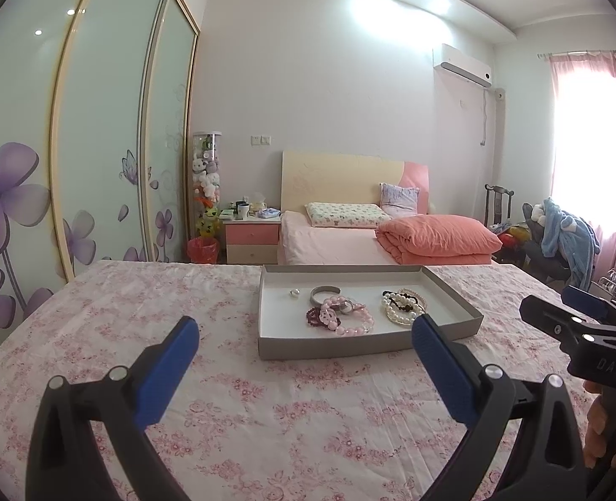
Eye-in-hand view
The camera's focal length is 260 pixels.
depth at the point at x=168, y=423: 17.4 cm
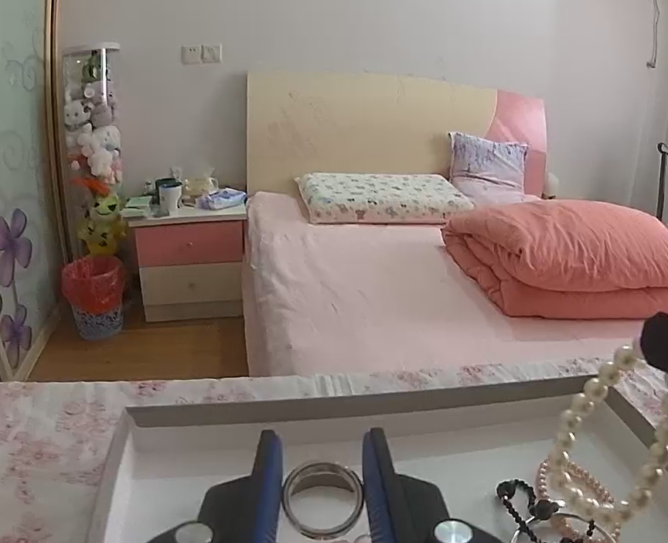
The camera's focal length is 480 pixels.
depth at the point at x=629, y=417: 26.6 cm
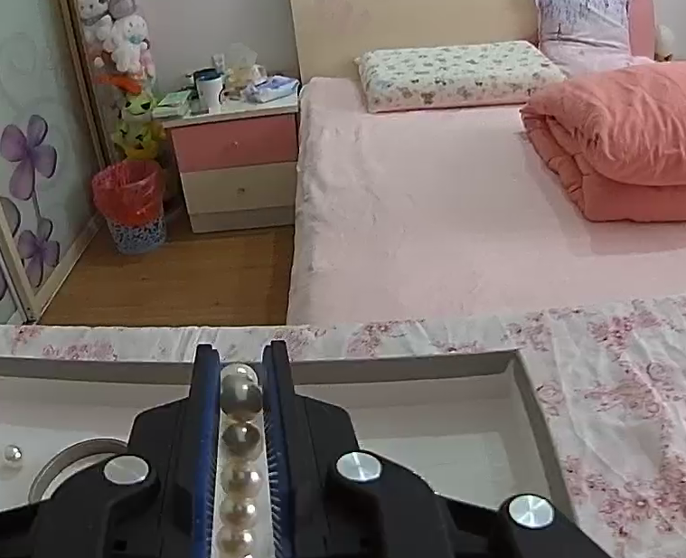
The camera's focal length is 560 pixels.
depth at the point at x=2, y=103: 140.2 cm
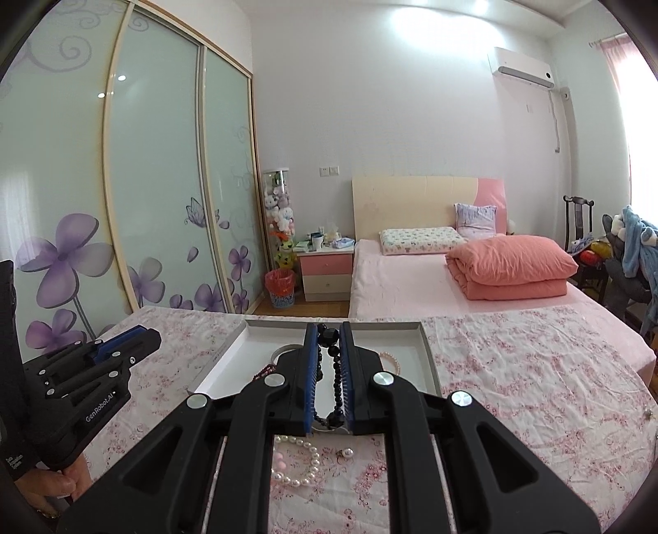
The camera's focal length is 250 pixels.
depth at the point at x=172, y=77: 96.6 cm
